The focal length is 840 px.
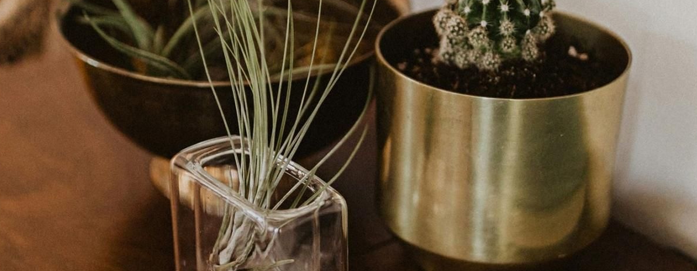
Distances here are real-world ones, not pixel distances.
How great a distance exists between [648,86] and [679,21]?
0.20 feet

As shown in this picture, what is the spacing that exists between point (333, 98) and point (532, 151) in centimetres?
18

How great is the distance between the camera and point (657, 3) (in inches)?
24.7

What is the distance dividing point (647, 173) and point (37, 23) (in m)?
0.91

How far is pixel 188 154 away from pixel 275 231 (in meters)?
0.10

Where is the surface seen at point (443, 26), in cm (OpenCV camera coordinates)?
(6, -7, 58)

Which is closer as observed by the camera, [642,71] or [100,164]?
[642,71]

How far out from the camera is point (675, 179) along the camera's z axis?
26.5 inches

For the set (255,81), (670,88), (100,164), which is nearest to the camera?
(255,81)

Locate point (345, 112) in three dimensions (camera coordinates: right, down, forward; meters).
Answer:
(0.00, -0.02, 0.69)

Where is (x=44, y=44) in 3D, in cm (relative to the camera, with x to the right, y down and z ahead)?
(-50, -15, 135)

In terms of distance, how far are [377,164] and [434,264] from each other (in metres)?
0.08

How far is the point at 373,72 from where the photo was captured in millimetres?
678

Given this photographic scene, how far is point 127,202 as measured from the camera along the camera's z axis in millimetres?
736

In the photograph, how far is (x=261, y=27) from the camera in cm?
55

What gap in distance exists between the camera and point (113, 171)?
0.78 meters

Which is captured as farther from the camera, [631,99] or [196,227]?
[631,99]

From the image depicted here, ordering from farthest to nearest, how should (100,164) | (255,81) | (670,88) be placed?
(100,164) > (670,88) > (255,81)

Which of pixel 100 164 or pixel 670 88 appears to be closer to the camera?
pixel 670 88

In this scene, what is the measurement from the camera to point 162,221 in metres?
0.71

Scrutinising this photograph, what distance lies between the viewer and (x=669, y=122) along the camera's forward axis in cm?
66

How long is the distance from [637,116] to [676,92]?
44 millimetres

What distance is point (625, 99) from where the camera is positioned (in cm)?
68
